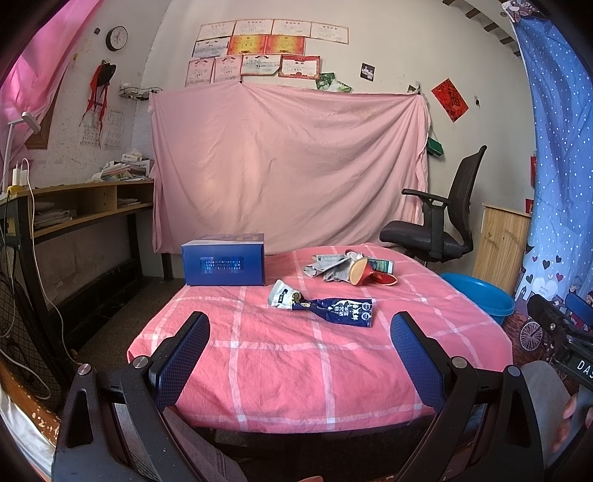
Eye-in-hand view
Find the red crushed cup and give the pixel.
<365, 273>

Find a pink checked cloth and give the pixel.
<297, 356>

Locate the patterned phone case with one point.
This photo doesn't show any patterned phone case.

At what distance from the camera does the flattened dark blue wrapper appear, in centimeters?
I'd say 30.1 cm.

